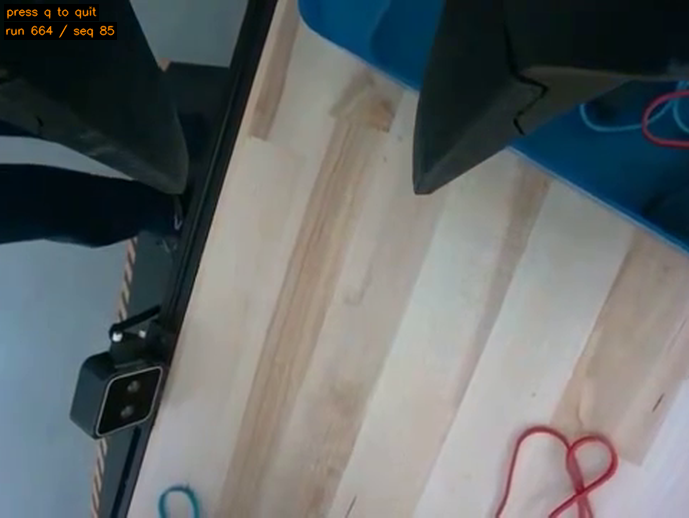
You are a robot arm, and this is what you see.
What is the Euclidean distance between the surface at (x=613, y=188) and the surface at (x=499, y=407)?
It comes to 12.4 centimetres.
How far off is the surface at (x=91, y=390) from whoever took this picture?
Its depth is about 27.8 centimetres.
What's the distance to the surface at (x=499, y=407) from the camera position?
Estimated at 24.7 centimetres.
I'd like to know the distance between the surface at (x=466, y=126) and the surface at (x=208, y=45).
I'd say 137.7 centimetres.
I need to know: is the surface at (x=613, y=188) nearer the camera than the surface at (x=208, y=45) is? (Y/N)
Y.
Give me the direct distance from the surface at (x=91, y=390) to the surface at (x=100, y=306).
Around 137.9 centimetres, point to point.
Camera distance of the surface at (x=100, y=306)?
Close to 149.6 centimetres.
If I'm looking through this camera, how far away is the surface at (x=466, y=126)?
Maybe 7.1 centimetres.
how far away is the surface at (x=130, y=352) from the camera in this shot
Roughly 29.9 centimetres.
